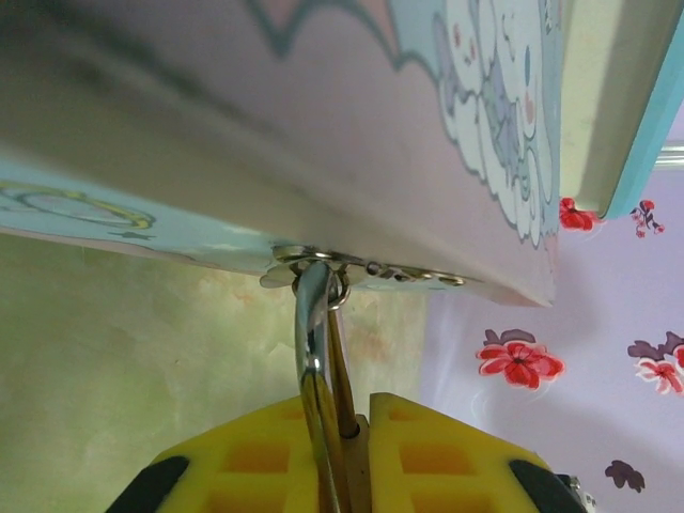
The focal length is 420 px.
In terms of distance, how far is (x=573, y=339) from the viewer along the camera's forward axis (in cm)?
61.9

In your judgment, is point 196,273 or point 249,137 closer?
point 249,137

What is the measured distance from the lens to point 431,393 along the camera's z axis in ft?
2.096

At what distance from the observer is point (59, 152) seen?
3.2 cm

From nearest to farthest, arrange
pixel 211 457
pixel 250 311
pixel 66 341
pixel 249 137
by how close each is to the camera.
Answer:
pixel 249 137, pixel 211 457, pixel 66 341, pixel 250 311

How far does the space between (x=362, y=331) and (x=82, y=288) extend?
0.234 metres

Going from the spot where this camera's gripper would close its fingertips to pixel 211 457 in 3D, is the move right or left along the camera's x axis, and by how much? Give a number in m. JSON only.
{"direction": "left", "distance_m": 0.021}

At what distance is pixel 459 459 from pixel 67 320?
0.287 feet

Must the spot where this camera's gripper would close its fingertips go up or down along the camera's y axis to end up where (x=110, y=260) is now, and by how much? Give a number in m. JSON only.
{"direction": "up", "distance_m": 0.029}

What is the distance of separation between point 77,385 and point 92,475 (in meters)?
0.024

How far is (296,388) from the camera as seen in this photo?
0.688ft

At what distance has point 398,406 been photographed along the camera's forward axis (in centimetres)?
8.2

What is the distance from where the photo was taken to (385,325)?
1.256ft

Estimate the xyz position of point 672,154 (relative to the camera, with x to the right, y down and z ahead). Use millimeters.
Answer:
(541, -167, 680)

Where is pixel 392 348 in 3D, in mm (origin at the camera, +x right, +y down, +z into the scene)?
(50, 92, 417)

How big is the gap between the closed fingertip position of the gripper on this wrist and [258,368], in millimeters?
88

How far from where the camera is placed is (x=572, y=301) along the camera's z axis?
64.3 centimetres

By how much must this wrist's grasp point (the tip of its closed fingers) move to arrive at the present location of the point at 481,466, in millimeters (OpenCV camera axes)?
(20, 2, -32)

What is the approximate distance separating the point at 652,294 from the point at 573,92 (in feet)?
1.681

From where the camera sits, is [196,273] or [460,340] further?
[460,340]

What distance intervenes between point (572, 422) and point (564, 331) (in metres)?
0.129

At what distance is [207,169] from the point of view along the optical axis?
0.121 ft

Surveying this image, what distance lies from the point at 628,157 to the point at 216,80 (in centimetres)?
29.9

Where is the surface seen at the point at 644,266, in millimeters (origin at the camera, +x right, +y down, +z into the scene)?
(464, 16, 637)

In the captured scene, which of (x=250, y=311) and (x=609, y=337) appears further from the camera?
(x=609, y=337)

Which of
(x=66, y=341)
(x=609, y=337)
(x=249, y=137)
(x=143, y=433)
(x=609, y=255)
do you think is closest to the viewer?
(x=249, y=137)

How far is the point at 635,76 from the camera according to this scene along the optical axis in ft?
0.742
